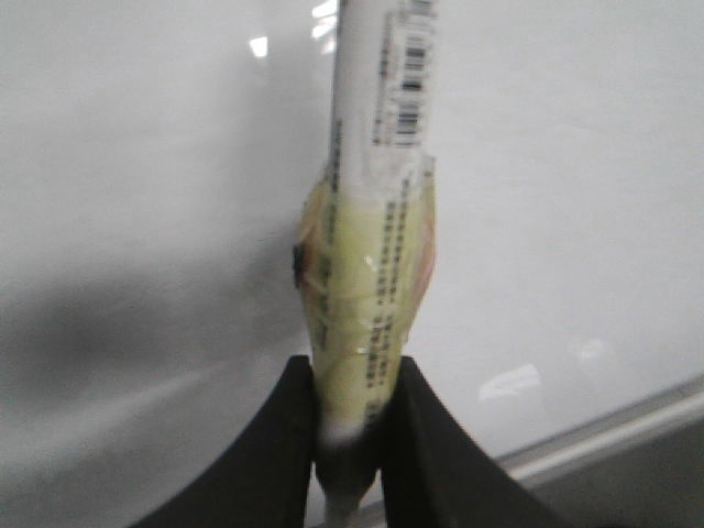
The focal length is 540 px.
the spot at x=531, y=156 distance from viewpoint - 6 inches.
the spot at x=22, y=393 camera depth - 6 inches.
the spot at x=198, y=451 depth (from camera) - 7 inches.
depth to the spot at x=64, y=372 - 6 inches.
the spot at x=169, y=174 to the spot at x=22, y=393 straight line - 3 inches.
sensor-to-spot at x=169, y=174 distance - 5 inches.
the spot at x=682, y=96 z distance from camera - 6 inches.
real distance the spot at x=198, y=451 to the spot at x=64, y=372 - 2 inches.
